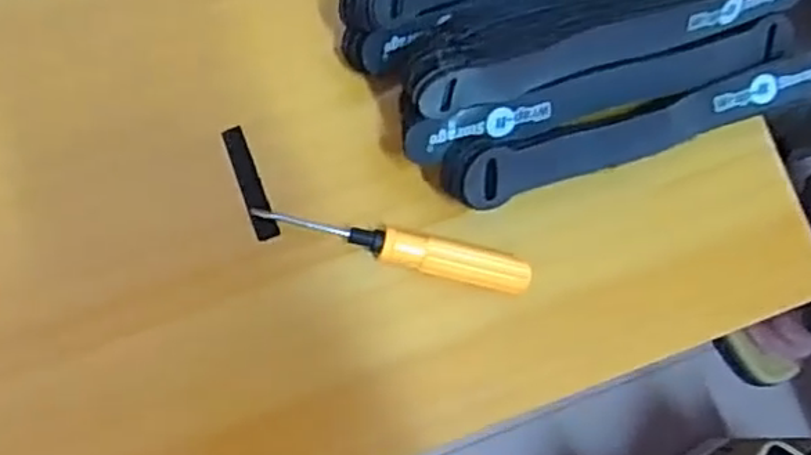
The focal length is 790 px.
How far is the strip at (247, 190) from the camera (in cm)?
36.1
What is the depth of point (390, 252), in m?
0.349
